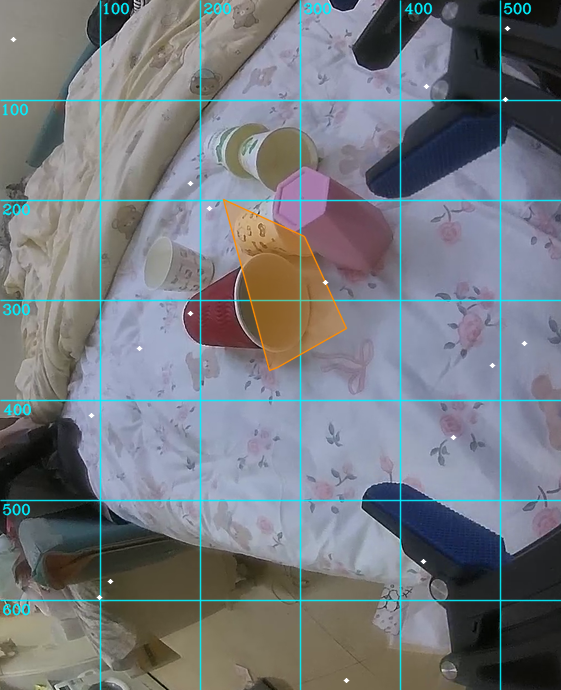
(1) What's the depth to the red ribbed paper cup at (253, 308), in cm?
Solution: About 28.0 centimetres
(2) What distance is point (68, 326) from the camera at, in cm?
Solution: About 64.9 centimetres
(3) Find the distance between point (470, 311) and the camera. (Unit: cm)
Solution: About 21.8 centimetres
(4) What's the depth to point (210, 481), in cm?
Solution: About 38.4 centimetres
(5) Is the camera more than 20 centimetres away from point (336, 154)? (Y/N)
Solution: Y
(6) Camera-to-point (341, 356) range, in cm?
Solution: About 29.3 centimetres
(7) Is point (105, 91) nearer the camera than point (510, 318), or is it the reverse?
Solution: Point (510, 318)
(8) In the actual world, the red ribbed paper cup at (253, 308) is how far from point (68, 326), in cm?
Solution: About 58.2 centimetres
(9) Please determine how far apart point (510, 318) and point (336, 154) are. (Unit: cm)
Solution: About 23.6 centimetres
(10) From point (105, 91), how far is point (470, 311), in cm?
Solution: About 95.8 centimetres
